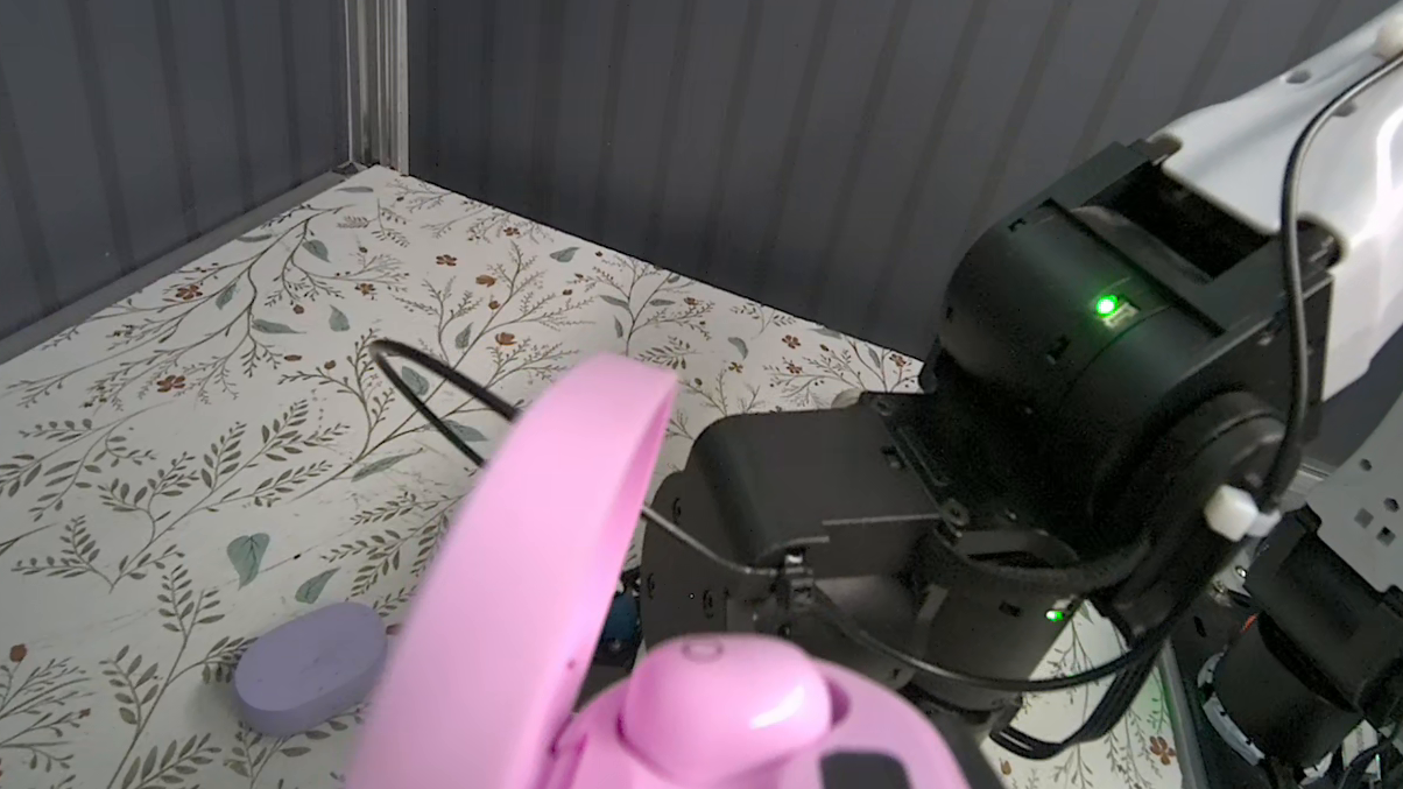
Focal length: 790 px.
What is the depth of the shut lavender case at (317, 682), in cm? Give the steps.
True span ≈ 4.5 cm
Edges: (288, 622), (335, 717)
Span in pixels = sqrt((335 - 288)^2 + (717 - 622)^2) = 106 px
Depth = focal length * true span / span in pixels = 790 * 4.5 / 106 = 33.5 cm
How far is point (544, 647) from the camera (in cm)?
6.8
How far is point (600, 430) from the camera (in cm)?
8.2
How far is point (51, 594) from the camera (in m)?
0.363
